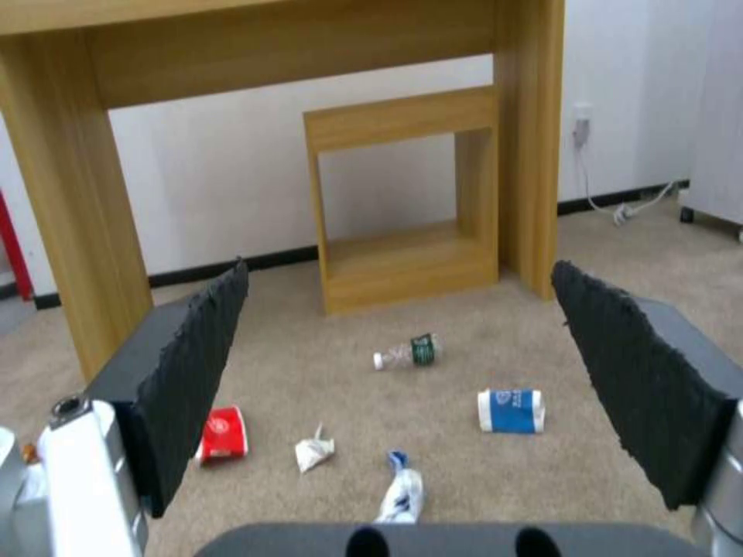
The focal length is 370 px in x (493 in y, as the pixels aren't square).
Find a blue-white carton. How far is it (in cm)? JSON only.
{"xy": [510, 411], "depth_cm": 70.3}
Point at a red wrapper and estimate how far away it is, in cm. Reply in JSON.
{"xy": [223, 433], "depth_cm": 75.2}
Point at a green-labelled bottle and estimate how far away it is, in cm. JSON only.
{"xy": [409, 351], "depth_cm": 91.1}
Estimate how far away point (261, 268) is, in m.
1.613
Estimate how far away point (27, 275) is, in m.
1.627
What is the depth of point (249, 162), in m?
1.532
